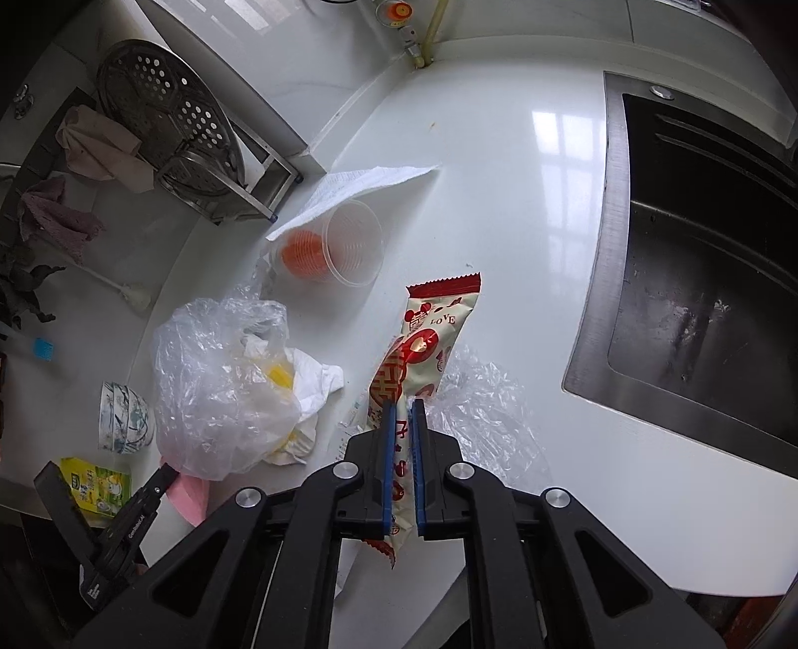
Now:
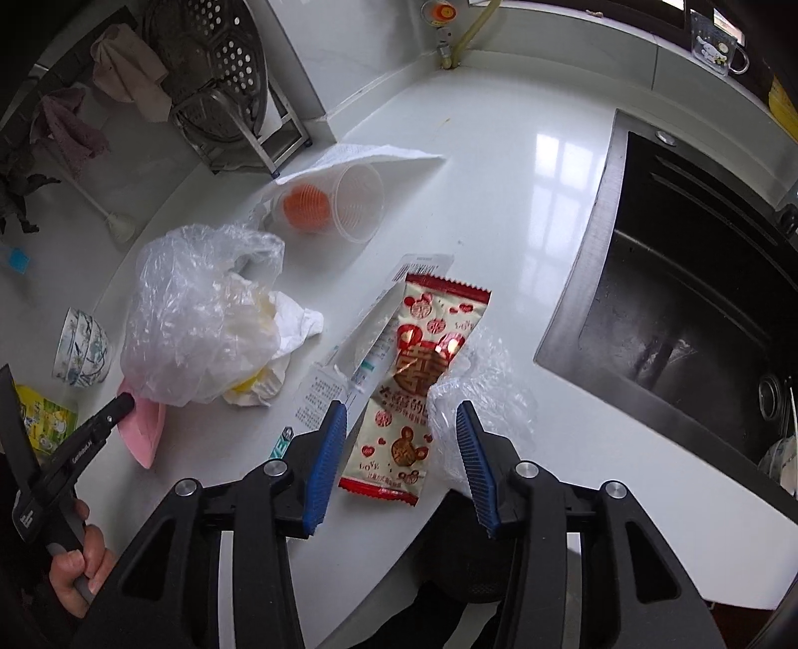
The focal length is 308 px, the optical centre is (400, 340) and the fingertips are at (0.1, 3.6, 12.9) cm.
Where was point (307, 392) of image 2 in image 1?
[336, 453]
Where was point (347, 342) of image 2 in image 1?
[366, 398]
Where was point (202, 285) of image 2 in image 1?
[215, 366]
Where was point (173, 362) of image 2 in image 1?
[201, 448]
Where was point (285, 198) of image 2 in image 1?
[282, 250]
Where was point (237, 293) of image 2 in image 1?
[247, 372]
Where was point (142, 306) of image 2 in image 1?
[163, 394]
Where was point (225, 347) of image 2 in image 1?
[248, 425]
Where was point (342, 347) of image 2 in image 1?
[362, 404]
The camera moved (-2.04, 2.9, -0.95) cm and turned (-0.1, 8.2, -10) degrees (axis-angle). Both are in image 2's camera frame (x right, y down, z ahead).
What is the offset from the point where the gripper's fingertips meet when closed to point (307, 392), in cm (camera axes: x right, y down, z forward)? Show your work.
In image 1: (336, 453)
Lens distortion: too large to triangulate
Depth ~ 19.5 cm
Right of the camera ~ -6.2 cm
Down from the camera ~ 3.4 cm
Offset = (right, down, depth) - fingertips = (-6.2, 3.4, 19.5) - (0.1, 3.6, 12.9) = (-6.3, -0.2, 6.6) cm
Between the fingers? no
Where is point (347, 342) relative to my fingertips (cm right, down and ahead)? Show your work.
In image 1: (366, 398)
Lens distortion: small
Corrected for the turn = (366, 398) rotated by (0.1, -8.2, 10) degrees = (311, 388)
Disparity in y = 388 - 342 = 46 px
Pixels from centre = 388 - 340 = 48 px
Depth = (focal length * move down - pixels from centre * move ahead) / disparity = (308 * 2.9 - 48 * (-0.95)) / 46 = (893.2 - (-45.6)) / 46 = 938.8 / 46 = 20.4 cm
Right of the camera = (x - centre x) * depth / focal length = (347 - 400) * 20.4 / 308 = -3.5 cm
Down from the camera = (y - centre y) * depth / focal length = (342 - 340) * 20.4 / 308 = 0.1 cm
Offset = (right, down, depth) - fingertips = (-3.5, 0.1, 20.4) - (0.1, 3.6, 12.9) = (-3.6, -3.5, 7.5) cm
Between the fingers? no
